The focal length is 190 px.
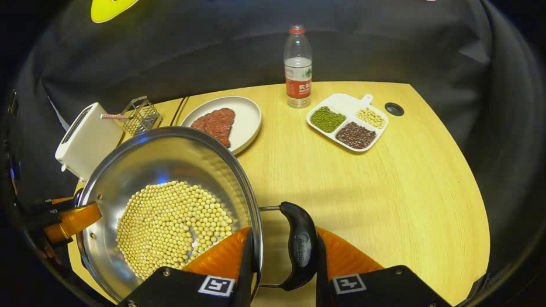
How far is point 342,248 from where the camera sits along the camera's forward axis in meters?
0.098

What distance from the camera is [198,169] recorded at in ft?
0.714

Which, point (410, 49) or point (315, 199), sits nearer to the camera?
point (315, 199)

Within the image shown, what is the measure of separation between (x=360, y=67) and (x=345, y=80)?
0.219ft

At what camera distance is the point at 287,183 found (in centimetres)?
32.3

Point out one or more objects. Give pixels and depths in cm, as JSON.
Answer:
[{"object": "divided bean dish", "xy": [348, 125], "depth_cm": 37.0}, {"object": "bottle", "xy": [298, 67], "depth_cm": 35.2}]

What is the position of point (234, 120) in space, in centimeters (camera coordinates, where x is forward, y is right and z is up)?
(44.0, -9.4, 8.9)

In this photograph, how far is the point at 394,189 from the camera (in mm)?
275

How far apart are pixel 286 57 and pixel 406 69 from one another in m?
0.399

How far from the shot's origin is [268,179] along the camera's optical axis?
1.099 ft

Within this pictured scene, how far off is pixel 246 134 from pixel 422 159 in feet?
1.268

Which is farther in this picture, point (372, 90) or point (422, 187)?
point (372, 90)

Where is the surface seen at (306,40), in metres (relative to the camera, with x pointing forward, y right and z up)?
(0.314, 0.065, 0.260)

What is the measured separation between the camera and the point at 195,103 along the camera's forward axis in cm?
52.0

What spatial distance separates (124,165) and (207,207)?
146 millimetres

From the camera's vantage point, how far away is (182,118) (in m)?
0.483

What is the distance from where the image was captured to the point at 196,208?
208 millimetres
